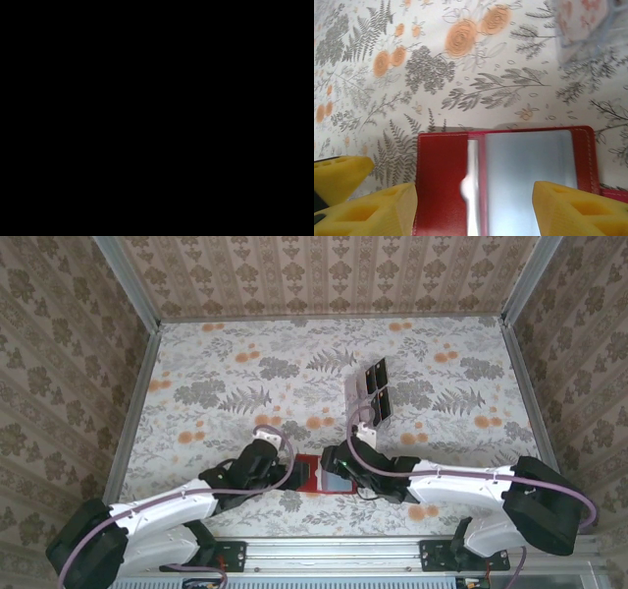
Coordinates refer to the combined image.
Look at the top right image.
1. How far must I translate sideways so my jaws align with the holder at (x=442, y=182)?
left 1.1 in
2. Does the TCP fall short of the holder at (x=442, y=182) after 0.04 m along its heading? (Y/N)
Y
